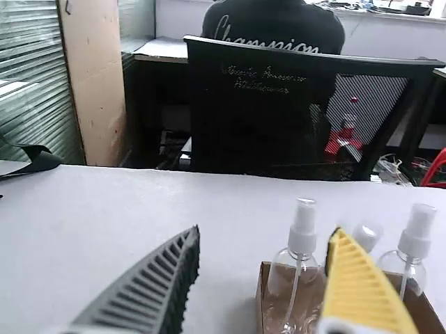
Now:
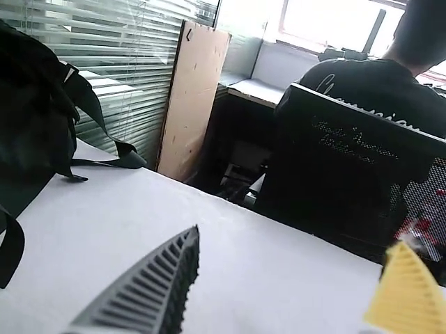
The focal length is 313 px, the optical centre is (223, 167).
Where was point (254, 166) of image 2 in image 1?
[186, 127]
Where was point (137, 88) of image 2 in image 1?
[31, 82]
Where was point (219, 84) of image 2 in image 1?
[122, 53]
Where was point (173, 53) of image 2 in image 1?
[58, 32]
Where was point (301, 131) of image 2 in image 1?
[209, 81]
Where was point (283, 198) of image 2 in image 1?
[215, 150]
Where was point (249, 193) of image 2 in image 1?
[182, 155]
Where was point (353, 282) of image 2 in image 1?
[288, 204]
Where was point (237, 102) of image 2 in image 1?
[148, 67]
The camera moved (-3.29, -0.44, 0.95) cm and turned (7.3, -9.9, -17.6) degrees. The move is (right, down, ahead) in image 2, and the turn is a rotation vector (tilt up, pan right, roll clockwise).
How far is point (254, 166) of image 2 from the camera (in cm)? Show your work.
Match in image 1: (186, 127)
Lens distortion: small
Without the rotation = (186, 127) rotated by (-7.3, 9.9, 17.6) degrees = (247, 166)
Disparity in x = 247 - 254 = -7 px, too small to triangulate
Depth: about 201.0 cm
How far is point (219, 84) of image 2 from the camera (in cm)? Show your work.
Match in image 1: (122, 53)
Lens distortion: small
Without the rotation = (122, 53) rotated by (-7.3, 9.9, 17.6) degrees = (211, 83)
Disparity in x = 211 - 219 = -8 px, too small to triangulate
Depth: about 154.0 cm
